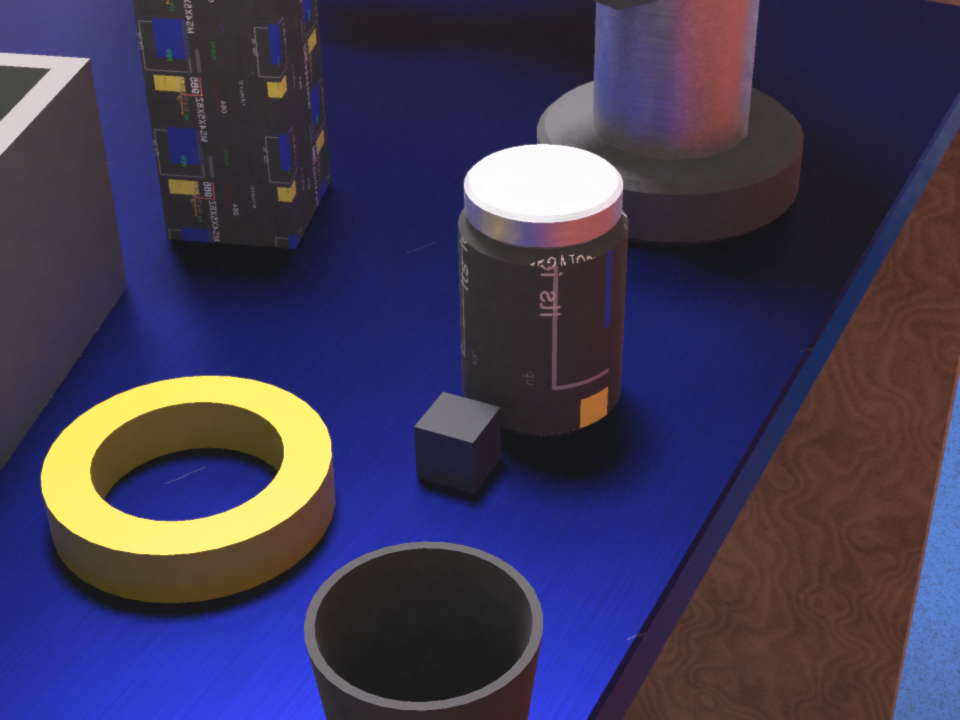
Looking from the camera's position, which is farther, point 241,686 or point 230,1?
point 230,1

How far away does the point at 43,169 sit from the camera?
0.674 m

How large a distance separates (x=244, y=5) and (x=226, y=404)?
19.8 centimetres

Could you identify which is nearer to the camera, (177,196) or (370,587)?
(370,587)

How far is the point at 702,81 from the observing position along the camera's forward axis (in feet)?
2.563

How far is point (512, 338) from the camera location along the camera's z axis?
0.642 metres

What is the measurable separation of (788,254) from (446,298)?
0.573 ft

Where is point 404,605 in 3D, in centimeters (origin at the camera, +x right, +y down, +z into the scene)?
(-2.3, 7.6, 48.9)

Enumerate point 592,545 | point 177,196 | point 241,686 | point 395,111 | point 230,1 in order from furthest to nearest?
point 395,111
point 177,196
point 230,1
point 592,545
point 241,686

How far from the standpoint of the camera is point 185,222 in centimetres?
80.7

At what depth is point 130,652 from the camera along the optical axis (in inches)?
22.54

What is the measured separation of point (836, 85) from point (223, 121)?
390 millimetres

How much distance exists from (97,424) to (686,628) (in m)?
0.925

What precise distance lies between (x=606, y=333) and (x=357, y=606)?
0.211 m

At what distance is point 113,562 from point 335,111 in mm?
416

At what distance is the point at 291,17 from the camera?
76.2 centimetres

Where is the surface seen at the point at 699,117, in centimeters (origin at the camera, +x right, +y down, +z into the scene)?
(11.0, -12.1, 79.2)

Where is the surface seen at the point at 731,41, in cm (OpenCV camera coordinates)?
(12.3, -15.6, 77.7)

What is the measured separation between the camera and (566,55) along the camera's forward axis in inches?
39.25

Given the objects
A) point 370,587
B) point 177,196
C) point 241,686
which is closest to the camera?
point 370,587

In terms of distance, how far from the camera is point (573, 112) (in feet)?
2.792

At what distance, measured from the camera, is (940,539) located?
6.401 feet
